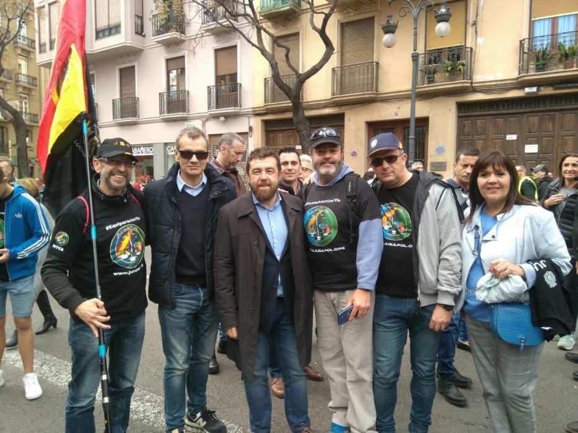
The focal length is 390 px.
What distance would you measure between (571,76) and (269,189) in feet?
42.7

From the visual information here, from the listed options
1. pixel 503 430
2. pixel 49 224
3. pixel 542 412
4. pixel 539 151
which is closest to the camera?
pixel 503 430

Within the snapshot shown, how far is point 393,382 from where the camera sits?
2.68 m

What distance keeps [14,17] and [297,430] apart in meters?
20.8

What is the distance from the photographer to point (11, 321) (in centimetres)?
539

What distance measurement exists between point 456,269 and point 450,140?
40.8 feet

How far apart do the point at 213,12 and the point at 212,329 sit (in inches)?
626

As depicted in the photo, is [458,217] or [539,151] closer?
[458,217]

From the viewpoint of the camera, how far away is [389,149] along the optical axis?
8.58ft

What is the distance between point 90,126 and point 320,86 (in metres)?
14.3

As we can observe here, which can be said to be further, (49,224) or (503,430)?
(49,224)

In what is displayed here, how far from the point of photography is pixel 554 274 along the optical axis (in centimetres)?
221

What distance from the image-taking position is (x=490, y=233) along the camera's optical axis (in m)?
2.41

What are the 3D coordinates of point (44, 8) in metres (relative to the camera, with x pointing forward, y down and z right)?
(22.70, -12.03, -14.13)

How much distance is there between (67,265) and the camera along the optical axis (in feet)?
7.78

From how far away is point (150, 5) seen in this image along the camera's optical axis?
20.2 metres

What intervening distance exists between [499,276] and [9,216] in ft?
12.9

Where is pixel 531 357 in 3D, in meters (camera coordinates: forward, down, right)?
(2.30, 0.83, 1.42)

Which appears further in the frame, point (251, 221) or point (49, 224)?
point (49, 224)

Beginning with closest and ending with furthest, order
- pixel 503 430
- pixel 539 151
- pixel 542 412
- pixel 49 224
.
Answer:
1. pixel 503 430
2. pixel 542 412
3. pixel 49 224
4. pixel 539 151

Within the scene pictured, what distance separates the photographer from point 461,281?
2.52m

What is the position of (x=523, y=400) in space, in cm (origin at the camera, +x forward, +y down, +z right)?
(230, 108, 137)

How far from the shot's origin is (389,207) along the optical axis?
2732mm
